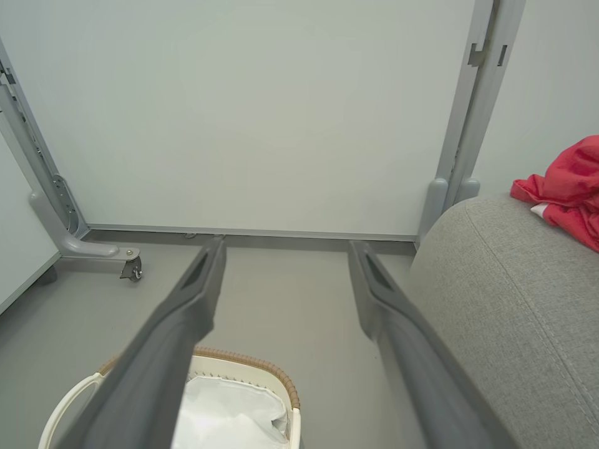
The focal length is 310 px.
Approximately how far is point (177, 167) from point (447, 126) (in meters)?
0.627

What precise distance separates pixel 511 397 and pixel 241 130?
66.1cm

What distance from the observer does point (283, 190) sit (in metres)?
0.780

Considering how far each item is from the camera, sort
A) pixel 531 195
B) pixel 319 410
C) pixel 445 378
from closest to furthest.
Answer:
pixel 445 378, pixel 531 195, pixel 319 410

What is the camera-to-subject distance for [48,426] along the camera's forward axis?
0.328 m

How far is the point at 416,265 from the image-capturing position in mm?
519

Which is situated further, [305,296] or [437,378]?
[305,296]

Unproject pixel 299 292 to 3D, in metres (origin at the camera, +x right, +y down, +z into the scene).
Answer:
(0.000, 0.170, 0.765)

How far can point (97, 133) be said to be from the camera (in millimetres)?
745

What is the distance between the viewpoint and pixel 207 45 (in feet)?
2.041

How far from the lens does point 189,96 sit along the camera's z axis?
2.234 ft

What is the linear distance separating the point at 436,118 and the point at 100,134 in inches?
30.88

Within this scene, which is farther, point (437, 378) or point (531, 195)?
point (531, 195)

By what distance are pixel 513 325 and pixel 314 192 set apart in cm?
54.5

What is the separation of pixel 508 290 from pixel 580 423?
12.9 cm

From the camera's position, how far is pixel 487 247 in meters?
0.364

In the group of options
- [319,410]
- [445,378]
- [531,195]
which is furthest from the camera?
[319,410]

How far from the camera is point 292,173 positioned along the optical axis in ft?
2.471

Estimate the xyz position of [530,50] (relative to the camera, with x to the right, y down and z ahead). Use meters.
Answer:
(0.416, -0.314, 0.582)

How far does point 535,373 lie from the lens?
245 mm

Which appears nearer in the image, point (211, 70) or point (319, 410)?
point (319, 410)

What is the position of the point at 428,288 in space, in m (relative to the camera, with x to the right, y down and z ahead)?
(0.181, 0.090, 0.436)

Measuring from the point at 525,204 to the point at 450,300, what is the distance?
157 mm
